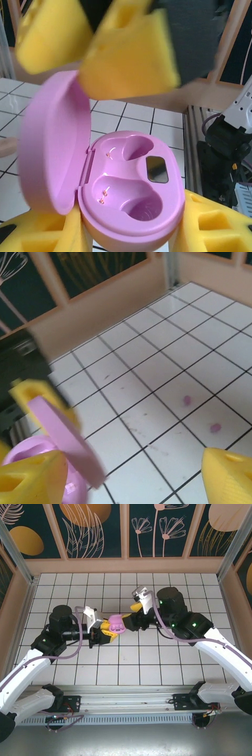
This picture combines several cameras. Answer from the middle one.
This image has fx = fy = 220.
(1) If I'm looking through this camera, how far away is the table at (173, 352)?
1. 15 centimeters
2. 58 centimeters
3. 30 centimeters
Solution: 2.
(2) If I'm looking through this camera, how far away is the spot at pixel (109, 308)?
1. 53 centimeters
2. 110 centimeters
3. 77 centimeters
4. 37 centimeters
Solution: 3.
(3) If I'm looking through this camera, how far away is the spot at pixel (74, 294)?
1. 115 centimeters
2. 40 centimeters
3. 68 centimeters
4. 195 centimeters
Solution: 3.
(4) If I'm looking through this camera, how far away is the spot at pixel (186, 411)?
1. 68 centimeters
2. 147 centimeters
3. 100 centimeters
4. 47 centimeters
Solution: 4.
